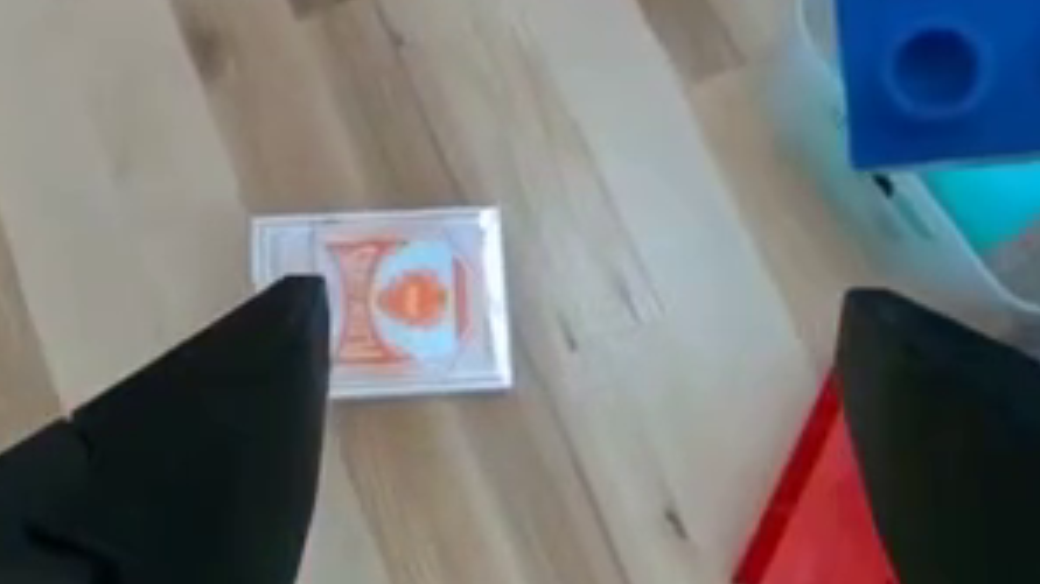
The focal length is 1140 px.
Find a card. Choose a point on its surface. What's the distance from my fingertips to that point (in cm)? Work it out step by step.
Where the fingertips would meet: pixel (590, 328), depth ≈ 10.9 cm
Card: pixel (383, 302), depth ≈ 40.9 cm
Ahead = object depth - fingertip depth = 40.9 - 10.9 = 30.0 cm
Right of the fingertips ≈ -4.5 cm
Down from the fingertips ≈ 4.2 cm
Total distance = sqrt(ahead^2 + right^2 + down^2) = sqrt(30.0^2 + (-4.5)^2 + 4.2^2) = 30.6 cm
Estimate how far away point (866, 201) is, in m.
0.412
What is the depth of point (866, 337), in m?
0.100
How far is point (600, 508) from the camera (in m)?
0.412
